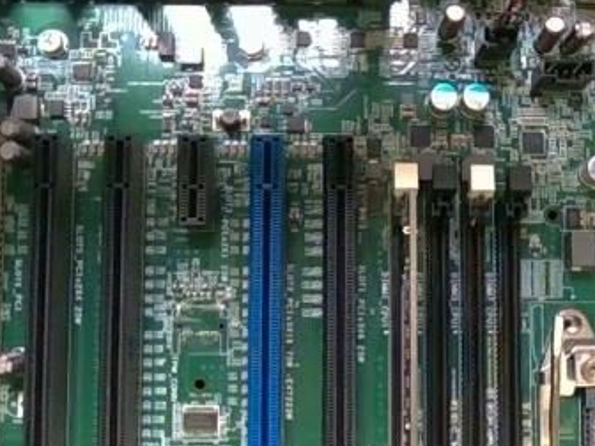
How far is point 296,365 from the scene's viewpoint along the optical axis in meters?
0.199

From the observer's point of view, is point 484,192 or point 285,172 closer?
point 484,192

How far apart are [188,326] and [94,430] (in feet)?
0.130

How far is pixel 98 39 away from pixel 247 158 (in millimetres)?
57

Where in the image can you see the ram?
[411,363]

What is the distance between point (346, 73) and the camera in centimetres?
21.1

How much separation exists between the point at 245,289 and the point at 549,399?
9.3 cm

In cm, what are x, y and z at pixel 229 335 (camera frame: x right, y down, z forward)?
(-1.9, 3.3, 20.1)

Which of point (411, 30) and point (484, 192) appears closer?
point (484, 192)

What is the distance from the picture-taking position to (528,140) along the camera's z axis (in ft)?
0.670

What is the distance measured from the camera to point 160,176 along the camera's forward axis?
20.9cm

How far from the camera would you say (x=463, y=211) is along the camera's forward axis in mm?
200

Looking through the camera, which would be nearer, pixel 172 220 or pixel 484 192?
pixel 484 192

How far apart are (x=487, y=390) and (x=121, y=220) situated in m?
0.115

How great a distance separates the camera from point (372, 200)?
0.671 ft

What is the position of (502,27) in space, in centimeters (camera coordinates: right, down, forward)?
(5.6, -5.4, 19.1)

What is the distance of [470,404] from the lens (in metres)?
0.192

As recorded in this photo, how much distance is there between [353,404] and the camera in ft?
0.634
